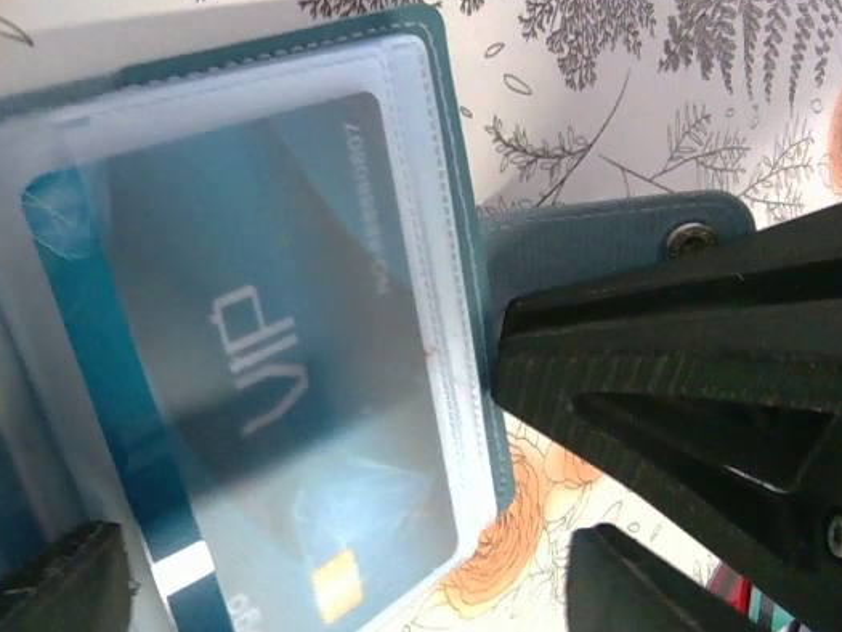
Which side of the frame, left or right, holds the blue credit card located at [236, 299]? Left.
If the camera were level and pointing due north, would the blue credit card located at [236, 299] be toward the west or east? West.
